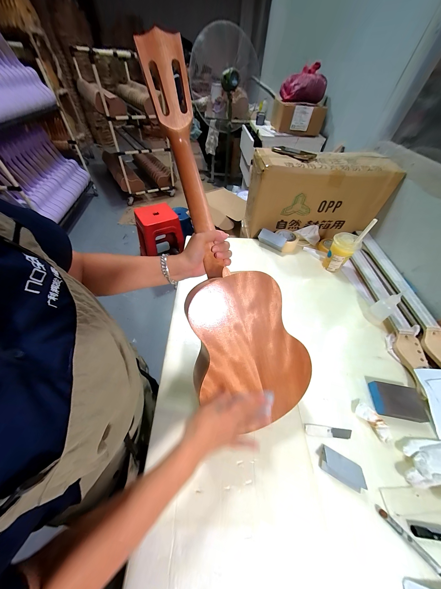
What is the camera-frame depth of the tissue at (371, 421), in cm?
42.0
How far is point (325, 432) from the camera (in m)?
0.409
